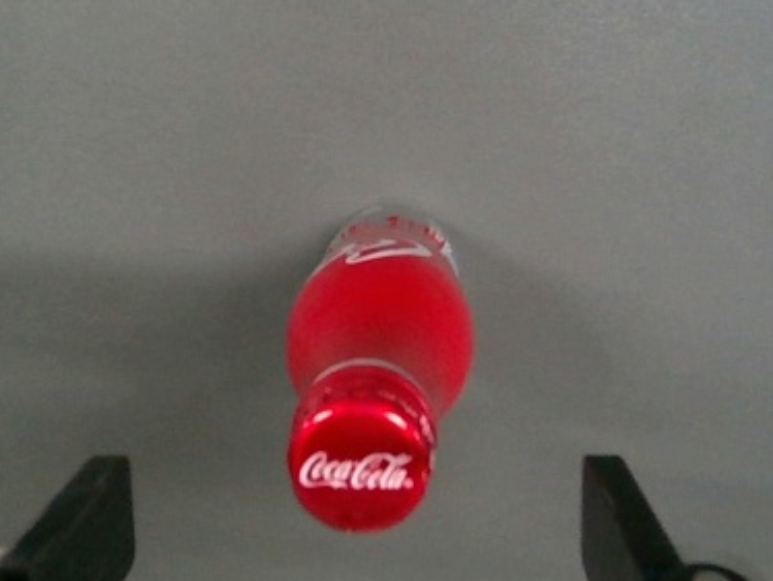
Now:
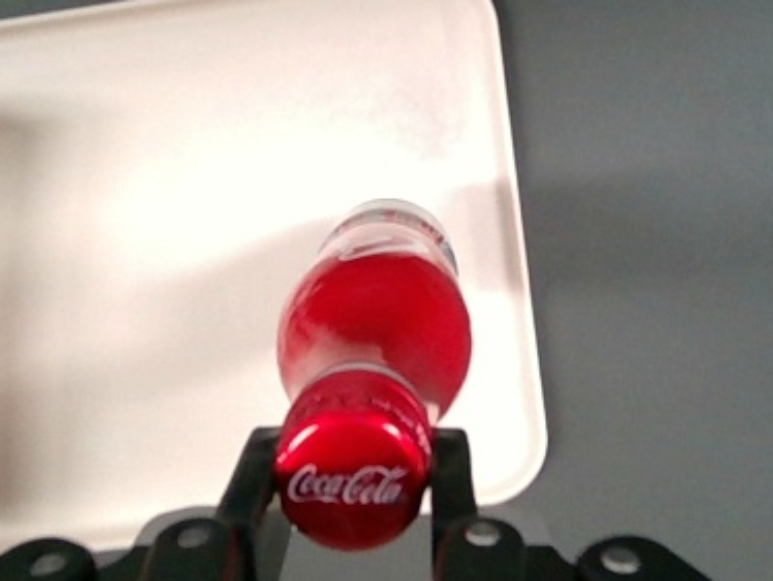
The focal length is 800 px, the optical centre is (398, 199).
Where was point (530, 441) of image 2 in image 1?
out of view
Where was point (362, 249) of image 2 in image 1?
moved
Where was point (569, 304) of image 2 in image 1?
out of view
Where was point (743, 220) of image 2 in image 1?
out of view
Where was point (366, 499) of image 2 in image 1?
moved
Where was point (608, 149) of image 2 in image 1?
out of view
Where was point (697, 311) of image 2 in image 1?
[158, 10]
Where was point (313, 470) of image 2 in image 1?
moved
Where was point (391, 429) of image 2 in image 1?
moved
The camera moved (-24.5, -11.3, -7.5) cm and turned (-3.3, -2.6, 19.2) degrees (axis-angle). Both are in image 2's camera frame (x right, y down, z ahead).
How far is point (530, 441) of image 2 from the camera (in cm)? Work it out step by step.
Same point in image 1: out of view, so can't triangulate
Estimated depth ≈ 39.0 cm
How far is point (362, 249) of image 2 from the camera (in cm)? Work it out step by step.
Same point in image 1: it moved, so can't triangulate
Estimated depth ≈ 19.5 cm
